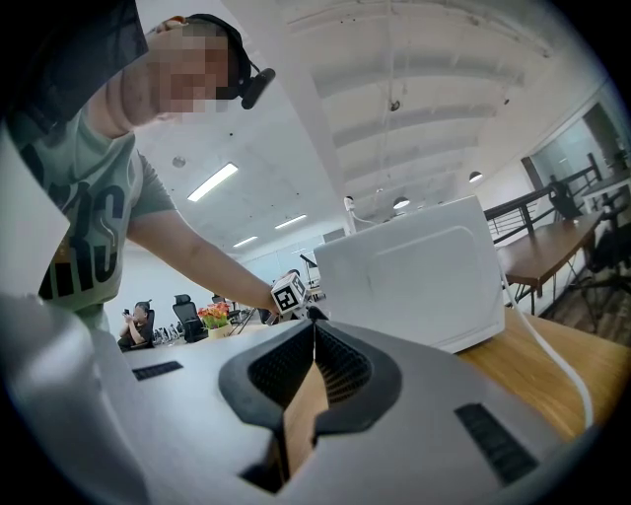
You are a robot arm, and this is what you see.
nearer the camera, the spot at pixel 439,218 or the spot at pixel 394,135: spot at pixel 439,218
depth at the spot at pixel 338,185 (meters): 2.22
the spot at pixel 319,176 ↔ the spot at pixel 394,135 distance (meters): 2.37
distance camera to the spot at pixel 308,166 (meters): 3.66
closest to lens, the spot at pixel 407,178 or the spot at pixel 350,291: spot at pixel 350,291
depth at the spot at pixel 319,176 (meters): 4.23
